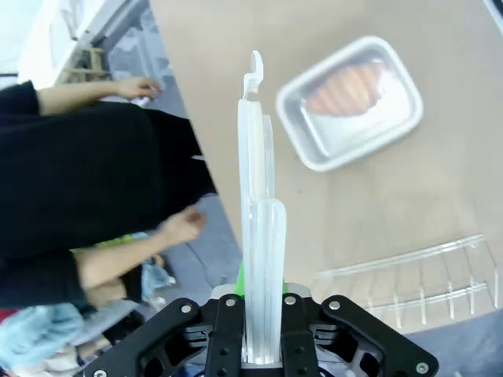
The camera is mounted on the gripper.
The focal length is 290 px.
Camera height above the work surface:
44.7 cm
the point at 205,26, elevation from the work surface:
0.0 cm
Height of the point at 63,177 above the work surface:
22.4 cm
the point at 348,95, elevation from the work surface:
4.0 cm
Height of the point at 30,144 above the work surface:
28.5 cm
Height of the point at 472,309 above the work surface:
0.0 cm
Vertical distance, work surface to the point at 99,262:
18.1 cm
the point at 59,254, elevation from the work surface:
26.4 cm
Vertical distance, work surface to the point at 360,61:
3.8 cm
